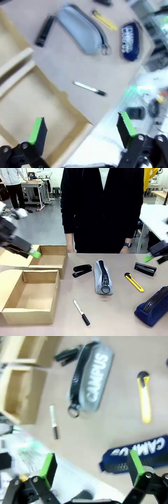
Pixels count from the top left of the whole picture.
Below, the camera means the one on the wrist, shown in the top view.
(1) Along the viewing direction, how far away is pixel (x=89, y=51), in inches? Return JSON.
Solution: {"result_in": 18.4}
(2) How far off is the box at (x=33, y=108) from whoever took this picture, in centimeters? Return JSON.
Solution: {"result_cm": 35.5}
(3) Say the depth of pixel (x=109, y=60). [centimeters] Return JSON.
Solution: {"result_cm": 54.6}
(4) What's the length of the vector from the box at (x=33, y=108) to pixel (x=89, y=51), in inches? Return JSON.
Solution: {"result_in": 11.1}
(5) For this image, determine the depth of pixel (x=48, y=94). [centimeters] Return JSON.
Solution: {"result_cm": 38.8}
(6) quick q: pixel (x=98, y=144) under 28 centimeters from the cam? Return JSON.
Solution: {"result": false}
